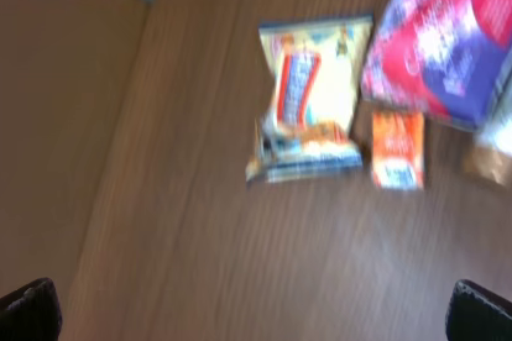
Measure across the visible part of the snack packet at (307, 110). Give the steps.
Actual span ≈ 18.6 cm
Edges: (303, 177), (314, 22)
Span in the image = √((314 − 303)² + (177 − 22)²) = 155 px
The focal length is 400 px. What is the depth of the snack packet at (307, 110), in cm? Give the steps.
Depth = focal length × actual span ÷ span in the image = 400 × 18.6 ÷ 155 = 48.0 cm
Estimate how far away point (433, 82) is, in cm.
37.1
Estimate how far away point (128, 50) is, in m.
0.63
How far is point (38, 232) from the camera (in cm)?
56.1
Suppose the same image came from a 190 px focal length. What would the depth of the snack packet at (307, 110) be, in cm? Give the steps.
Depth = focal length × actual span ÷ span in the image = 190 × 18.6 ÷ 155 = 22.8 cm
